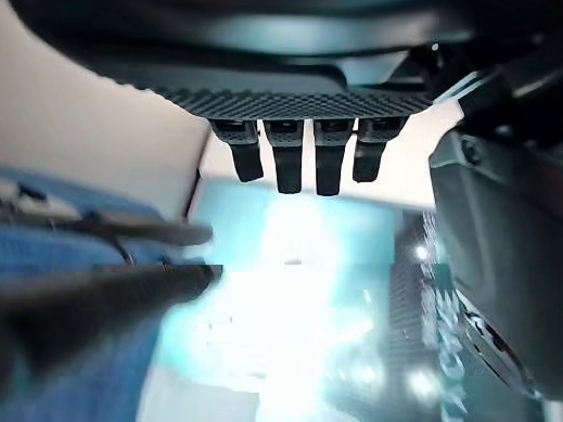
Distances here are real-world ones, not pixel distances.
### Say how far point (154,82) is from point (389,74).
About 4.5 centimeters.

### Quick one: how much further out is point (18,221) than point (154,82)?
About 24.1 centimeters.

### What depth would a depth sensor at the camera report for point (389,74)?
About 6.4 centimeters.

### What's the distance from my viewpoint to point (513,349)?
About 7.5 centimeters.

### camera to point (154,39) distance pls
About 5.9 centimeters.

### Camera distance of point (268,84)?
About 6.8 centimeters.

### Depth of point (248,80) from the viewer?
About 6.7 centimeters.

